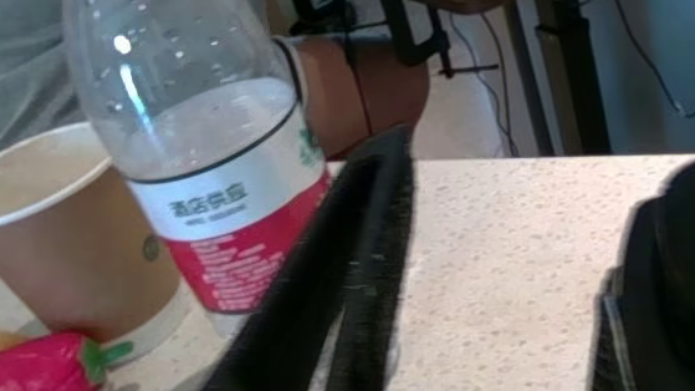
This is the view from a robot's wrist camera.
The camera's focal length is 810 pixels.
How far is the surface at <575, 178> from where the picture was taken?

Depth: 40.7 centimetres.

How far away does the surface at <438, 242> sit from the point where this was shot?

Somewhere near 40.1 centimetres.

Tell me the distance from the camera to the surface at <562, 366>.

That's 30.4 centimetres.

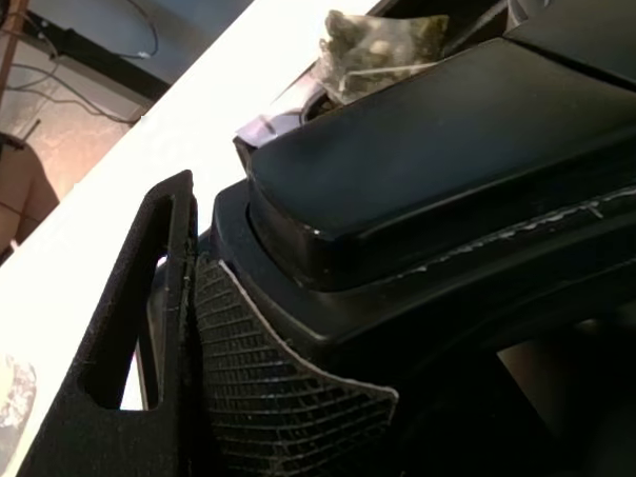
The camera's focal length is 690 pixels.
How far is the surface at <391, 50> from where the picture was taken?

Depth: 29.5 centimetres.

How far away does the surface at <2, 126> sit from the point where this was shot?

Somewhere near 119.6 centimetres.

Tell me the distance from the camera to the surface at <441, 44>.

That's 30.5 centimetres.

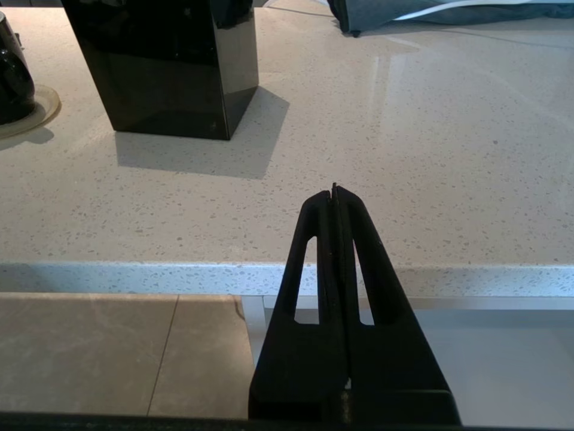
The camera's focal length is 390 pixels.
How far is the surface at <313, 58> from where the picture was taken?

Depth: 50.4 centimetres.

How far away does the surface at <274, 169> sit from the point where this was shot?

Somewhere near 33.3 centimetres.

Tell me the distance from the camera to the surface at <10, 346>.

That's 121.8 centimetres.

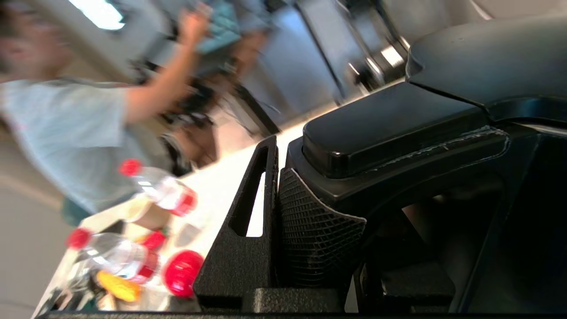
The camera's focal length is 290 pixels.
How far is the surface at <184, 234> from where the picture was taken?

Depth: 65.9 centimetres.

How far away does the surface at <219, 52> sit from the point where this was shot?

Somewhere near 138.5 centimetres.

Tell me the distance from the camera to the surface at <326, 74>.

That's 184.1 centimetres.

